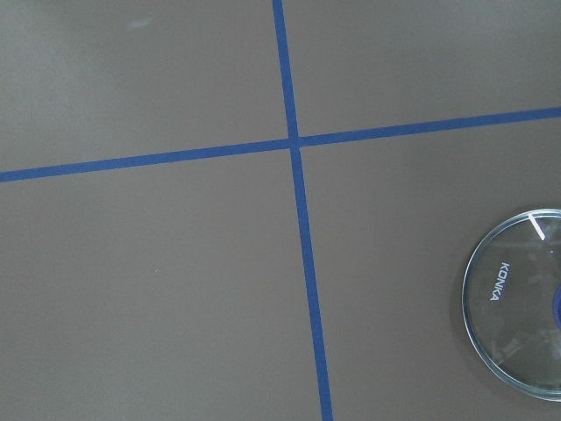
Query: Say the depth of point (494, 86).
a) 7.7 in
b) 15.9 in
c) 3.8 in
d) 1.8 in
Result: b)
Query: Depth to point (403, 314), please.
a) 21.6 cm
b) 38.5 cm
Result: b)
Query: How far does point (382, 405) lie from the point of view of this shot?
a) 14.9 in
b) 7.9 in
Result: a)
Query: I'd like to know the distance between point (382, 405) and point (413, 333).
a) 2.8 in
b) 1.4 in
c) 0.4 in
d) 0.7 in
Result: a)
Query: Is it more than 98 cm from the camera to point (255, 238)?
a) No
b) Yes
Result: a)
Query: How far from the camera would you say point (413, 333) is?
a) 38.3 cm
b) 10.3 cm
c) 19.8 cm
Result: a)
